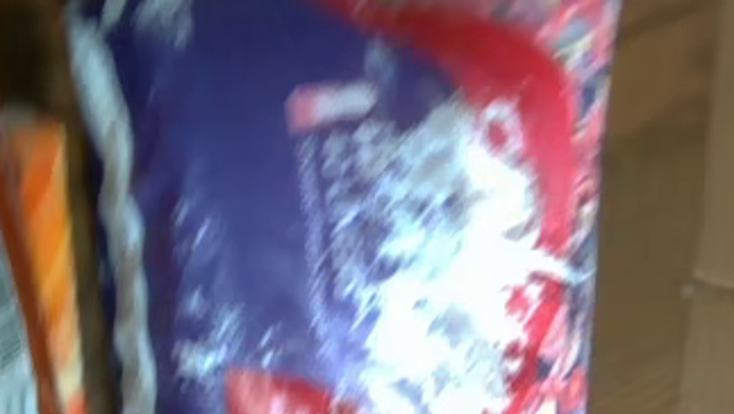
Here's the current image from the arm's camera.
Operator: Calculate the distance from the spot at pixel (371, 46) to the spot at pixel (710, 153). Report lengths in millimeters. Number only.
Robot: 243
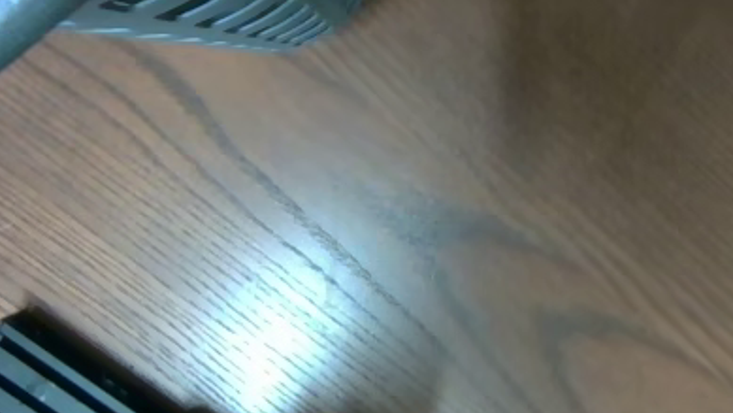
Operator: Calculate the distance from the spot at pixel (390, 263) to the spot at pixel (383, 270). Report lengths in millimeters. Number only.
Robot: 6
